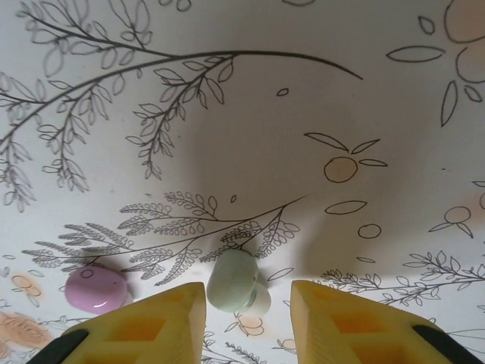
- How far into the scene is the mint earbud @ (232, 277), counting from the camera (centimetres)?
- About 9.0 cm
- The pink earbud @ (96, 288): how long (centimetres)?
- About 2.3 cm
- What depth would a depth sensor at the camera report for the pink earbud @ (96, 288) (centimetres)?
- About 10.5 cm
